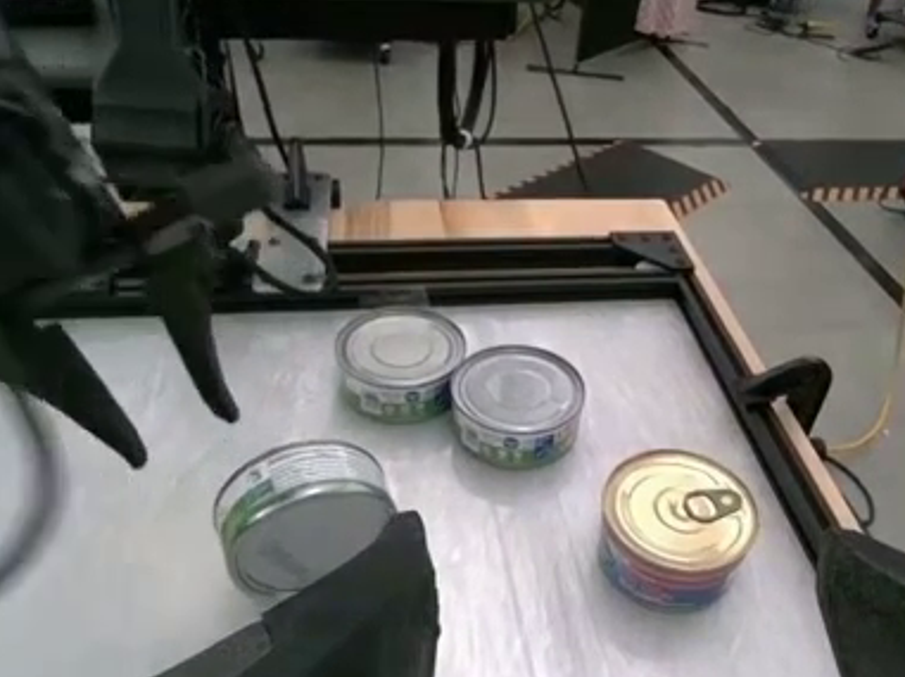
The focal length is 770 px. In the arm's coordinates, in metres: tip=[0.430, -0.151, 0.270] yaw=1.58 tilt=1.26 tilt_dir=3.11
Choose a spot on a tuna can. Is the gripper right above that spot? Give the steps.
Tuna can: pixel (305, 507)
Spot straight below the gripper: below the picture
Offset right in the picture ≈ -0.111 m
Offset up in the picture ≈ 0.177 m
Picture right, in the arm's axes = (cos(yaw), sin(yaw)) = (cos(1.58), sin(1.58)) = (-0.009, 1.000)
Picture up, in the arm's axes = (-sin(yaw), cos(yaw)) = (-1.000, -0.009)
Move = offset right × picture right + offset up × picture up = -0.111 × (-0.009, 1.000) + 0.177 × (-1.000, -0.009) = (-0.176, -0.113) m
Goal = tip + move = (0.430, -0.151) + (-0.176, -0.113) = (0.254, -0.264) m
Distance to move = √((-0.176)² + (-0.113)²) = 0.209 m
Lined up (within 0.02 m)? 0.209 ≥ 0.02, so no
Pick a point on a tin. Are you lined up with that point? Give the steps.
Tin: pixel (516, 386)
Spot straight below the gripper: below the picture
Offset right in the picture ≈ -0.019 m
Offset up in the picture ≈ 0.329 m
Picture right, in the arm's axes = (cos(yaw), sin(yaw)) = (cos(1.58), sin(1.58)) = (-0.009, 1.000)
Picture up, in the arm's axes = (-sin(yaw), cos(yaw)) = (-1.000, -0.009)
Move = offset right × picture right + offset up × picture up = -0.019 × (-0.009, 1.000) + 0.329 × (-1.000, -0.009) = (-0.329, -0.022) m
Goal = tip + move = (0.430, -0.151) + (-0.329, -0.022) = (0.101, -0.173) m
Distance to move = √((-0.329)² + (-0.022)²) = 0.330 m
Lined up (within 0.02 m)? 0.330 ≥ 0.02, so no
